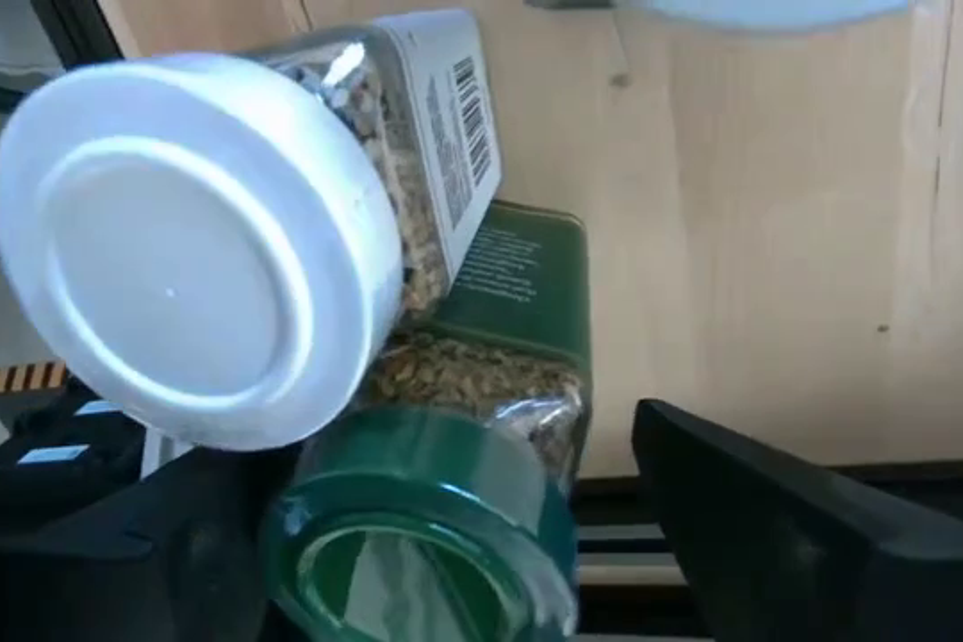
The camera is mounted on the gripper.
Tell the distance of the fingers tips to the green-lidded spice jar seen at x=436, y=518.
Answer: The gap is 0.040 m.
